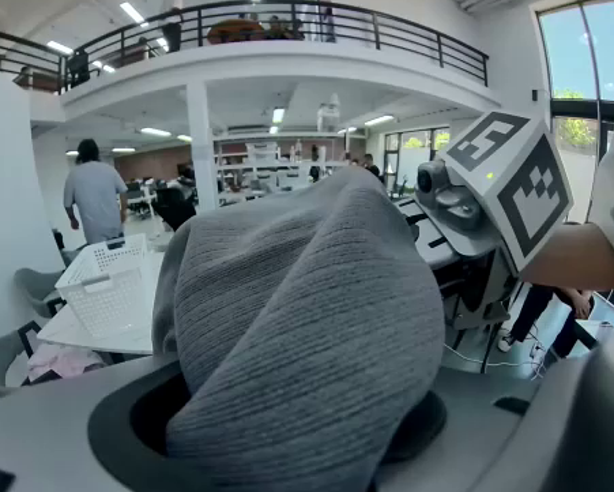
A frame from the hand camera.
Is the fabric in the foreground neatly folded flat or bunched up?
Bunched up and draped
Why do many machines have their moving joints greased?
Grease reduces friction and wear between the moving parts.
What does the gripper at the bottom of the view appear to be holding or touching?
Ribbed grey fabric
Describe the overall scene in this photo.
A wide-angle view shows a bright, busy indoor workspace with a railed upper level, white pillars and tall windows. A large piece of ribbed grey fabric fills the middle of the foreground, with a white plastic basket on a table to the left and a device carrying black-and-white square markers to the right. A few people are visible in the room.
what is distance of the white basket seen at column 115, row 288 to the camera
0.40 m
